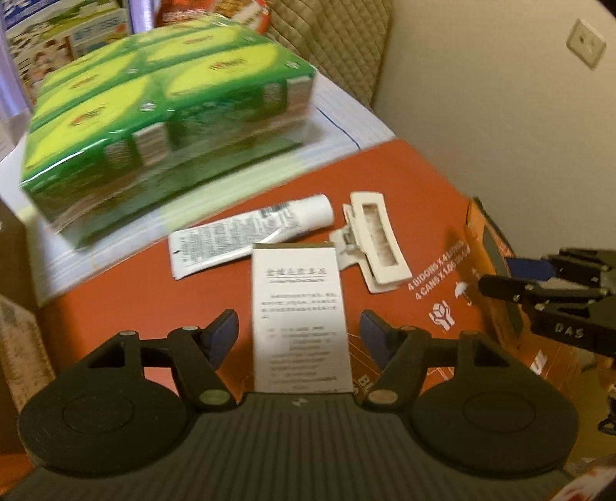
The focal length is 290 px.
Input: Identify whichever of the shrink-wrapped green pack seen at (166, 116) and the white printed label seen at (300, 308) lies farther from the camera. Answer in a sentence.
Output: Depth comparison of the shrink-wrapped green pack seen at (166, 116) and the white printed label seen at (300, 308): the farther is the shrink-wrapped green pack.
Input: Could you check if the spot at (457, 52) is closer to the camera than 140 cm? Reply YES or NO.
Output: YES
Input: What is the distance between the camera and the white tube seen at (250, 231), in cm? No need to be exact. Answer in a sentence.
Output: From the look of it, the white tube seen at (250, 231) is 23 cm from the camera.
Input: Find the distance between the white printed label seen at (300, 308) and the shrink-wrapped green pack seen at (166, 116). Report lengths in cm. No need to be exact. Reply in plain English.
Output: Straight-line distance, the white printed label seen at (300, 308) to the shrink-wrapped green pack seen at (166, 116): 16 cm.
